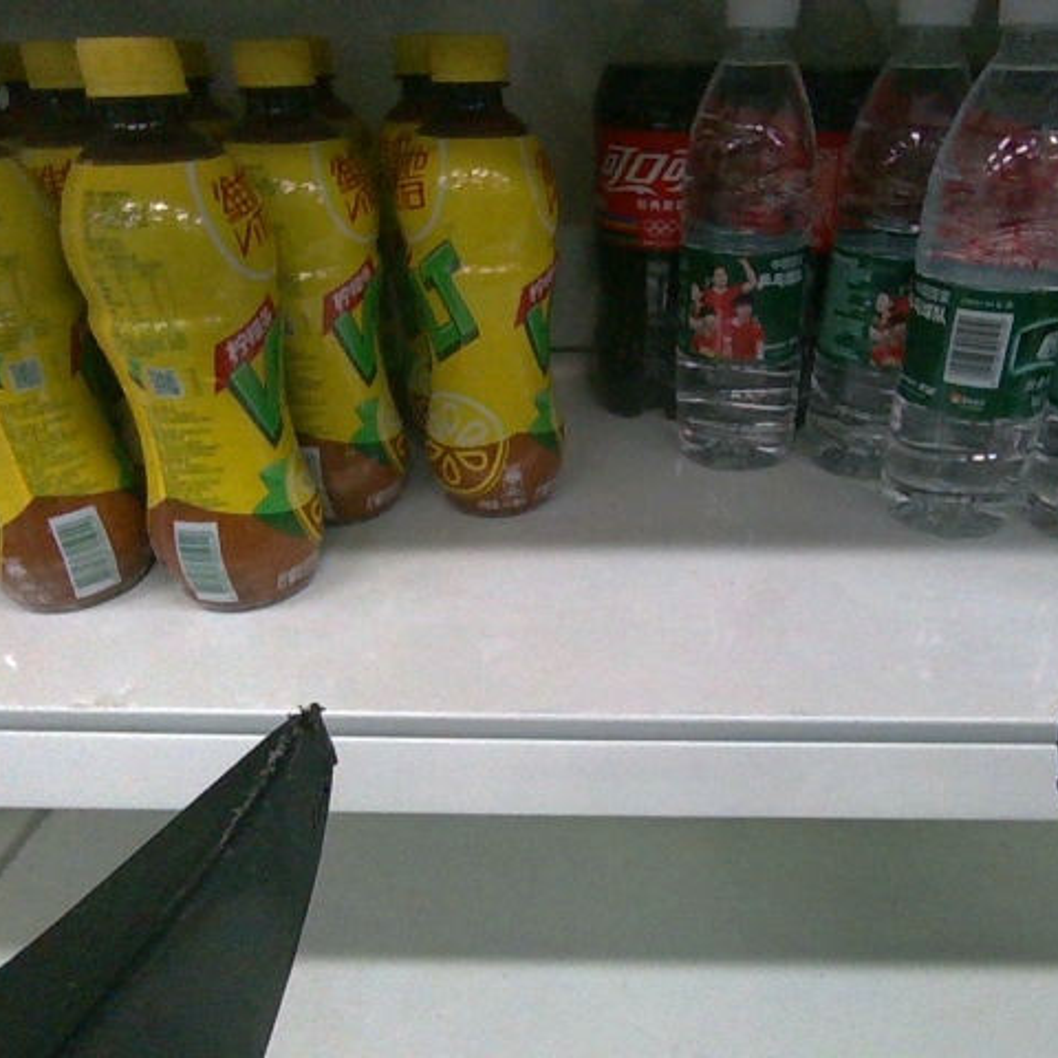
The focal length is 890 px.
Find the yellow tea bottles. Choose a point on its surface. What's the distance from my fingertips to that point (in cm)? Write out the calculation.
Where the fingertips would meet: pixel (685, 752), depth ~ 10.0 cm
Yellow tea bottles: pixel (197, 331), depth ~ 29.8 cm
Forward = object depth - fingertip depth = 29.8 - 10.0 = 19.8 cm
Right of the fingertips ~ -14.7 cm
Down from the fingertips ~ -9.7 cm
Straight-line distance = sqrt(forward**2 + right**2 + down**2) = sqrt(19.8**2 + (-14.7)**2 + (-9.7)**2) = 26.5 cm
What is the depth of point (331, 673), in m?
0.33
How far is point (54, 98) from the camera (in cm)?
33.7
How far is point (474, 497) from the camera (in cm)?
41.6
